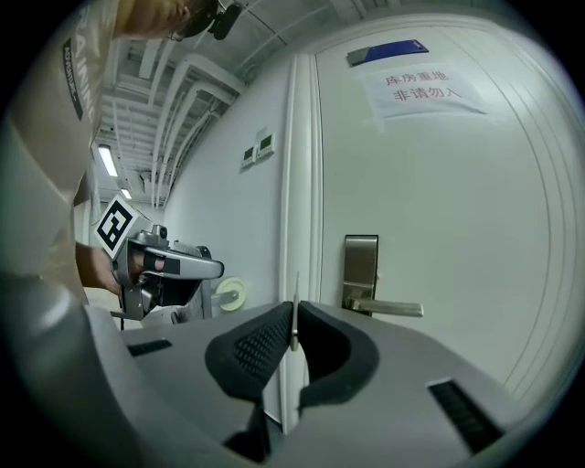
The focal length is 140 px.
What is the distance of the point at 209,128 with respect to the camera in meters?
1.152

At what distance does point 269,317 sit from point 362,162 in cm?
34.5

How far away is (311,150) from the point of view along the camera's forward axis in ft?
1.171

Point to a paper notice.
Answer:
[420,86]

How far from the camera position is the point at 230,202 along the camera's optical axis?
0.623 m

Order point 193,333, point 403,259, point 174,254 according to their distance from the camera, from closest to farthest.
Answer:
point 193,333 < point 174,254 < point 403,259

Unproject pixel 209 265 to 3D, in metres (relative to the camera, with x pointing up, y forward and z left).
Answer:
(-0.042, 0.165, 0.113)

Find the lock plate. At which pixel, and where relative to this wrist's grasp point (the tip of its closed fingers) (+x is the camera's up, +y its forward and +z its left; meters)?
(359, 271), offset (-0.027, 0.161, -0.143)

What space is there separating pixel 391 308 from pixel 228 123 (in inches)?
50.45

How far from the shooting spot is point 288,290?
359 millimetres

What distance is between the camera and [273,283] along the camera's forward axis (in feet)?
1.387

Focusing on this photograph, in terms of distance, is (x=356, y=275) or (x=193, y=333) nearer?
(x=193, y=333)

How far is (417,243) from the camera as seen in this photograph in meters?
0.211

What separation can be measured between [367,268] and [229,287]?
438 mm

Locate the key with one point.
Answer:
(293, 314)

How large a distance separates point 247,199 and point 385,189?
47.9cm

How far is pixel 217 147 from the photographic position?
0.864m

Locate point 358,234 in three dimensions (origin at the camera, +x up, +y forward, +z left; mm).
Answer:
(-1, 283, -139)

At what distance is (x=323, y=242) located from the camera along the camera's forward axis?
0.334 m

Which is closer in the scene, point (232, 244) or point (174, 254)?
point (174, 254)
